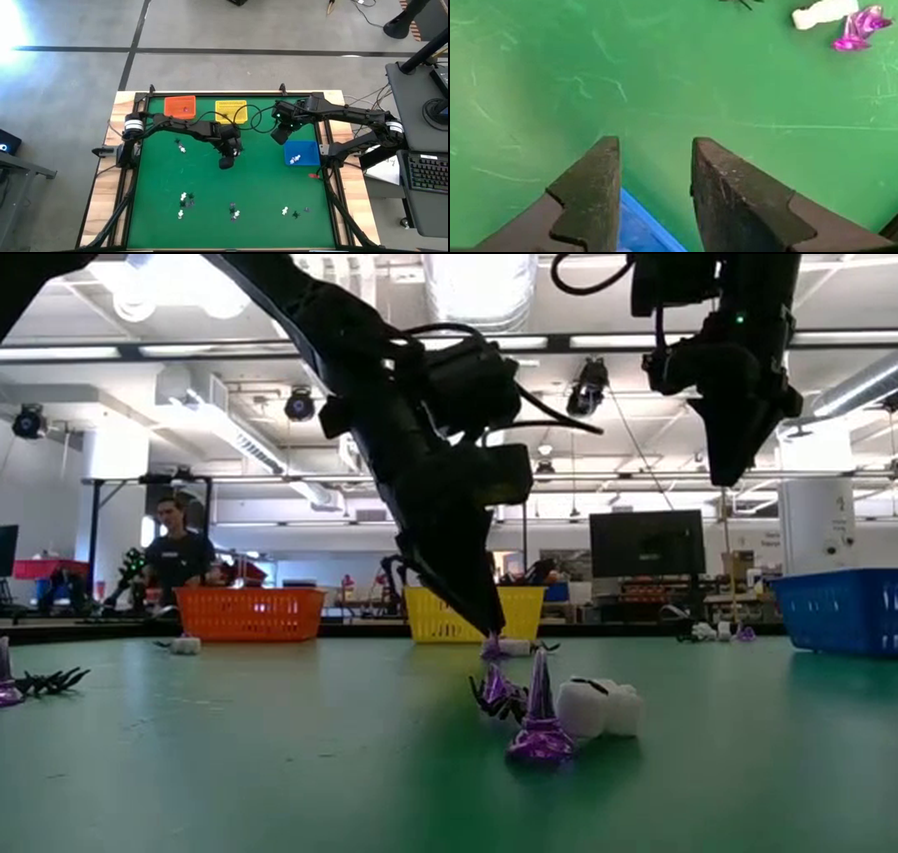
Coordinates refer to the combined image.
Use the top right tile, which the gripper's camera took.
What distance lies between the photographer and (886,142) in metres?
0.291

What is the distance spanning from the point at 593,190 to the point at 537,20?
18.1 cm

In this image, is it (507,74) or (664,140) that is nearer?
(507,74)

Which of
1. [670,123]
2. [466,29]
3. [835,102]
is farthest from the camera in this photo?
[835,102]

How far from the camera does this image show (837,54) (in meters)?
0.273

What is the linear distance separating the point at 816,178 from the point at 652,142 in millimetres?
107

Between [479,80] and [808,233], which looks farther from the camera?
[479,80]

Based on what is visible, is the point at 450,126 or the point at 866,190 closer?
the point at 450,126

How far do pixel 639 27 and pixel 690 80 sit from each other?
43 mm

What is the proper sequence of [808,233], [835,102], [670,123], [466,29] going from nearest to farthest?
[808,233] → [466,29] → [670,123] → [835,102]

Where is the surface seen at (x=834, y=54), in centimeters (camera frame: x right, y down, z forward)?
(9.7, -4.4, 27.2)

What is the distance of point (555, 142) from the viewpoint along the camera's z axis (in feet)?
0.804

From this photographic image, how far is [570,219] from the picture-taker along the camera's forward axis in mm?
66

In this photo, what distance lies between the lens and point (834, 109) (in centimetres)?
27.9

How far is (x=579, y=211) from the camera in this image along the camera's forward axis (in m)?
0.068

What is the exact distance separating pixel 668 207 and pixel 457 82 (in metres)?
0.143

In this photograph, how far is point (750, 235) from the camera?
2.91 inches

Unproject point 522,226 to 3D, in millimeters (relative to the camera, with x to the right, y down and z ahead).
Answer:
(-22, 15, 63)

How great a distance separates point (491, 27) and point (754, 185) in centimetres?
19.6

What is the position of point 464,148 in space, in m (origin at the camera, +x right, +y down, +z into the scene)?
(-0.118, 0.013, 0.234)

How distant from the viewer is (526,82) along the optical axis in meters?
0.235

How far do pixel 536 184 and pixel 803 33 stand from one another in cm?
18.2

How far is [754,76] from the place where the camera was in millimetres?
264
